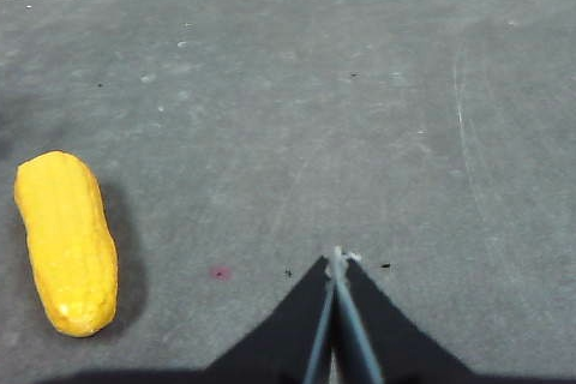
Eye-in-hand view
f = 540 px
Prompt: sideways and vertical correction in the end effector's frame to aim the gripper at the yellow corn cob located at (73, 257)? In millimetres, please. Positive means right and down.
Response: (-126, 62)

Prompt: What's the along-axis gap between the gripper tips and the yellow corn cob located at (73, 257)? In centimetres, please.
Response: 11

